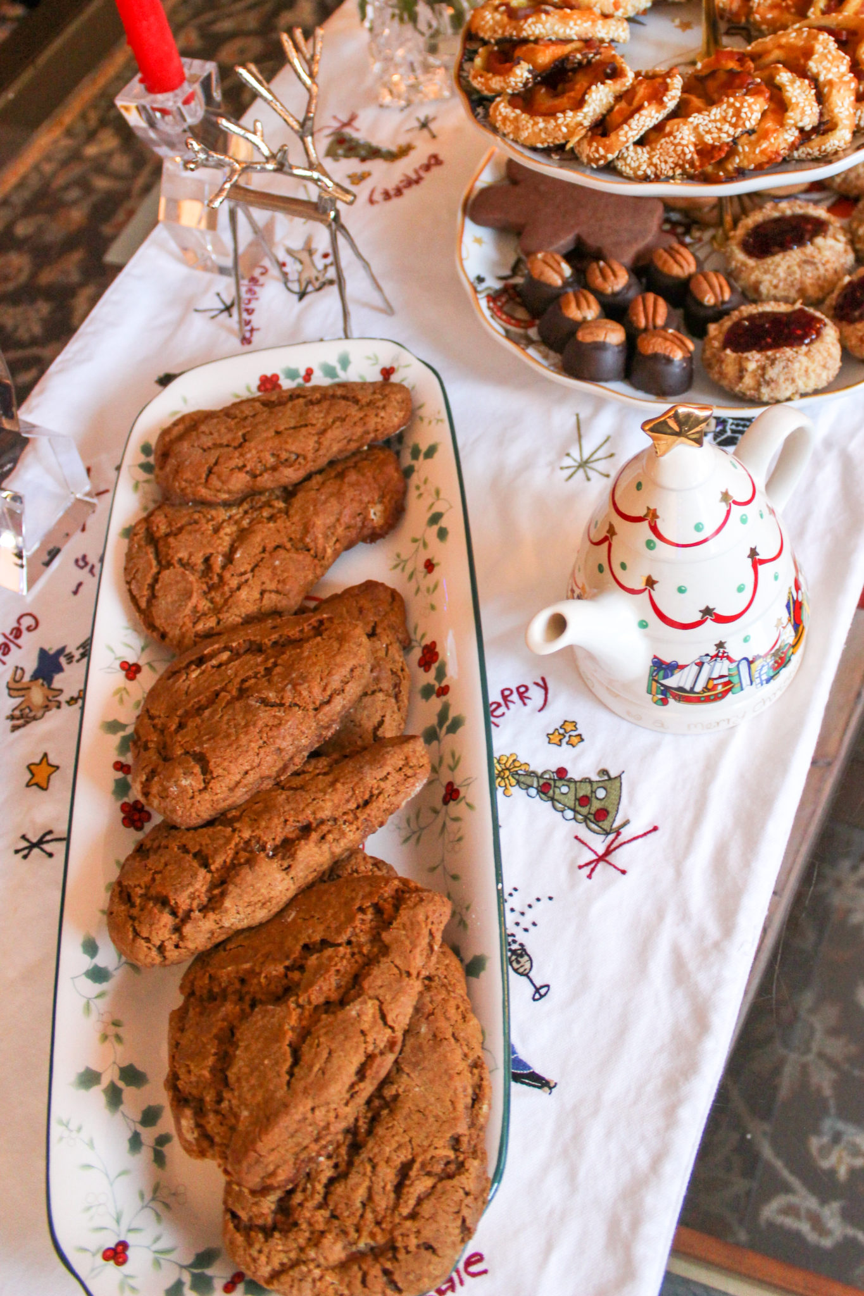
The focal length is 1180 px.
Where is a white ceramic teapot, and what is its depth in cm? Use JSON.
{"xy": [689, 578], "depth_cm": 36.8}
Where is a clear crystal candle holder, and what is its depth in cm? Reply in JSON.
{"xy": [171, 147], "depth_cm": 56.4}
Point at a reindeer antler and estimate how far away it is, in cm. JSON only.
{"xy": [298, 127], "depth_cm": 46.5}
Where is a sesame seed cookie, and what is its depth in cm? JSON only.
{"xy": [563, 102], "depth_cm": 45.8}
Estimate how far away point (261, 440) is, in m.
0.473
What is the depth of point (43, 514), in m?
0.537
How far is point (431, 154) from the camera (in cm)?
61.5
